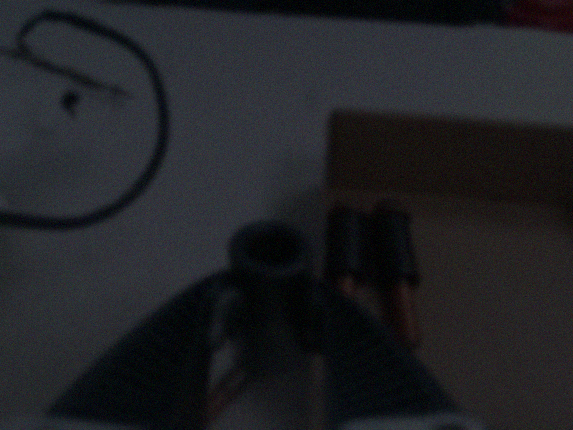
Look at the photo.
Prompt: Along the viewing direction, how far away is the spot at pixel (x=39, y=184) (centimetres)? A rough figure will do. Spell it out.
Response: Twenty-eight centimetres

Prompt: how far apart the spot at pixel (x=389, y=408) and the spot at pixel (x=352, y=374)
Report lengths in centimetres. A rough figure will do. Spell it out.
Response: One centimetre

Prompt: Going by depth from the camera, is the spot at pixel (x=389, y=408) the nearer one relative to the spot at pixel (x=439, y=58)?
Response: Yes

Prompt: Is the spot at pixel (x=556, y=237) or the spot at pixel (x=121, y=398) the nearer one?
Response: The spot at pixel (x=121, y=398)

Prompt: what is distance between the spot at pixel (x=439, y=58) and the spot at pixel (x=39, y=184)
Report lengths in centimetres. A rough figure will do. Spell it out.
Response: Twenty-nine centimetres

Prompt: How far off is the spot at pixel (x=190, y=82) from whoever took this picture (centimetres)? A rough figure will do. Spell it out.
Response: Thirty-five centimetres

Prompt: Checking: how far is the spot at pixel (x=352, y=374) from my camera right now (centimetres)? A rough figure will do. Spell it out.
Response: Nine centimetres

